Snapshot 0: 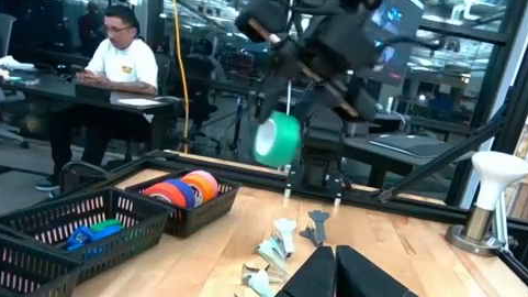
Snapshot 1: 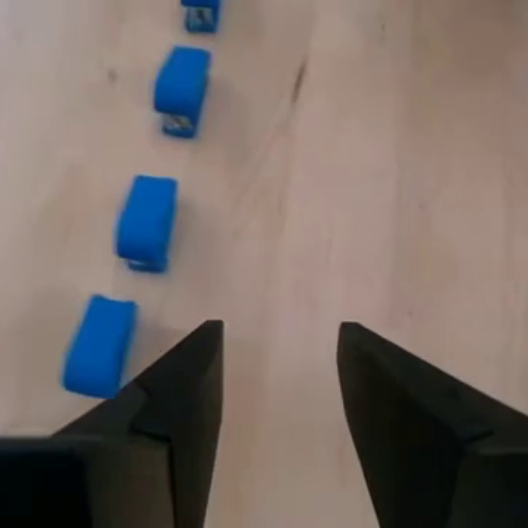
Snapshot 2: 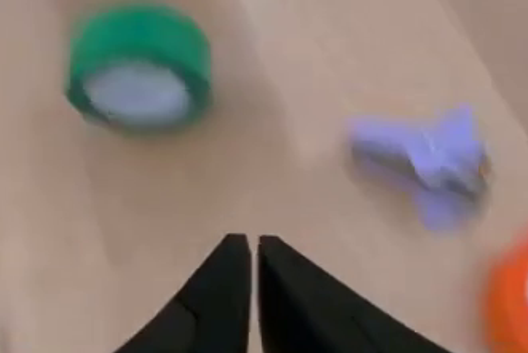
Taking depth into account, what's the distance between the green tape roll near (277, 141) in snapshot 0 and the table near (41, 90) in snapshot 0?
The distance is about 81 inches.
